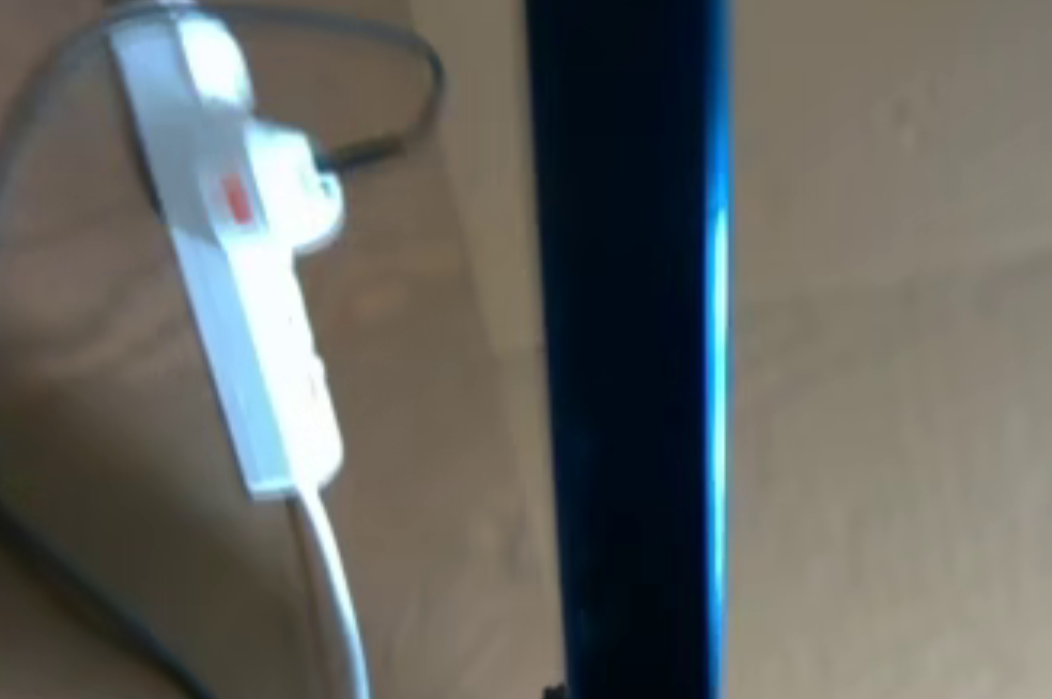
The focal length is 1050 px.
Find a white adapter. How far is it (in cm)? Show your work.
Position in the image: (248, 190)
Edges: (180, 259), (343, 208)
Apparent span = √((343 − 180)² + (259 − 208)²) = 171 px
Physical span ≈ 6.9 cm
Depth = focal length × physical span ÷ apparent span = 1050 × 6.9 ÷ 171 = 42.4 cm
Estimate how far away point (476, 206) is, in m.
0.864
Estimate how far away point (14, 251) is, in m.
0.338
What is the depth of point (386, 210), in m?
0.702
